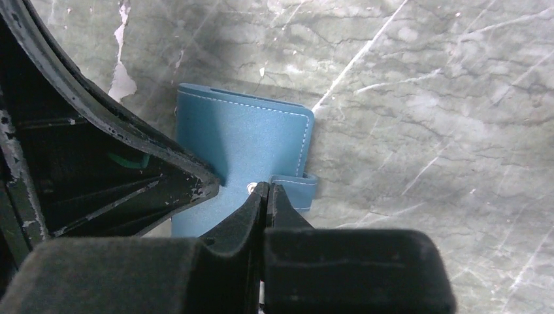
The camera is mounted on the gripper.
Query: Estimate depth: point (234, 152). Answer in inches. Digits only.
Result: 6
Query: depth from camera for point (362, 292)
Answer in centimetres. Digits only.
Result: 3
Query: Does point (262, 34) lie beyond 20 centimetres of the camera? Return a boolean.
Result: False
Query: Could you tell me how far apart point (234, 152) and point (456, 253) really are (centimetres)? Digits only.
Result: 16
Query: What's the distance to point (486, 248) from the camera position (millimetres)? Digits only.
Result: 185
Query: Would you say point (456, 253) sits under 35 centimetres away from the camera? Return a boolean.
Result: True
